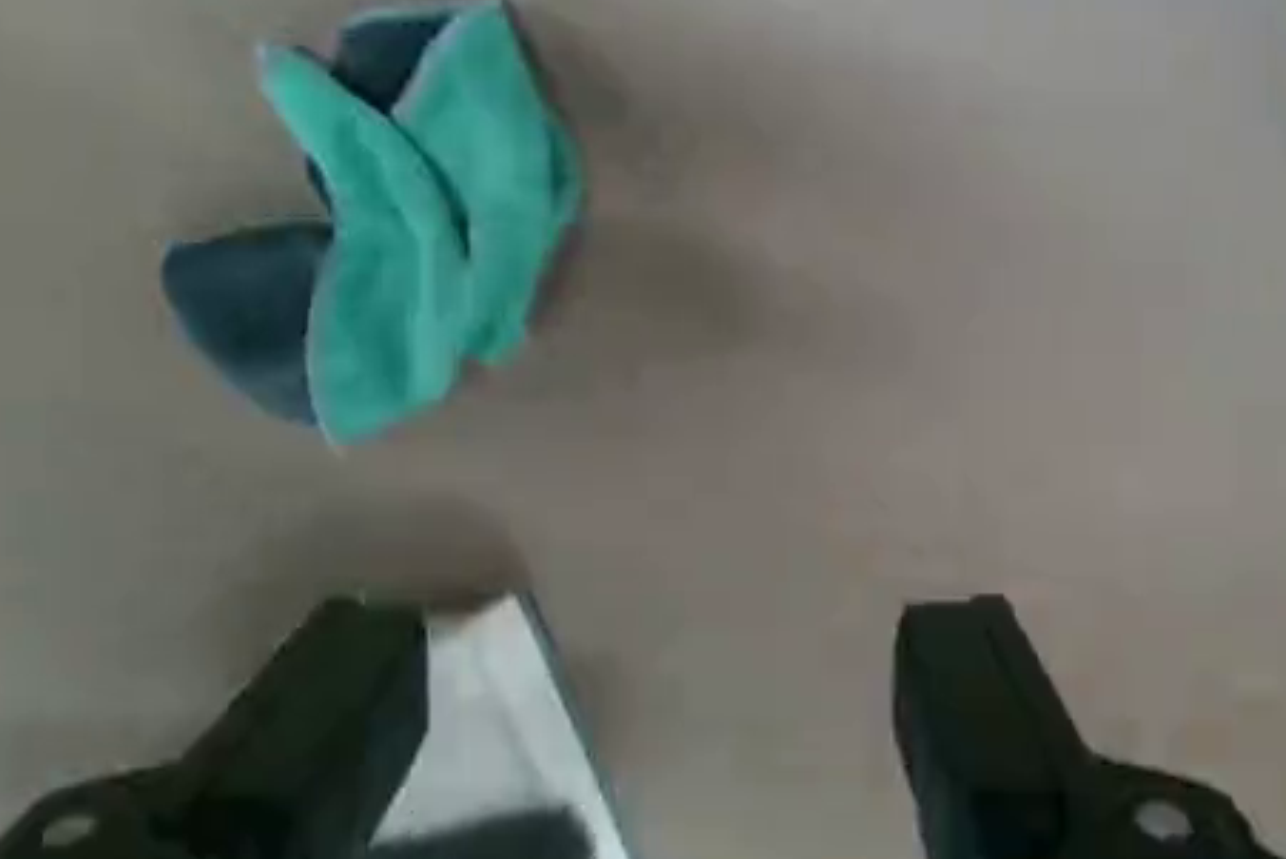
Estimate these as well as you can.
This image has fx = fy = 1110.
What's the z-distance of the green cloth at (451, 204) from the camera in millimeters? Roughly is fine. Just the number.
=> 319
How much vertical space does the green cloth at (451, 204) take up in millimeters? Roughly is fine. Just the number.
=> 46
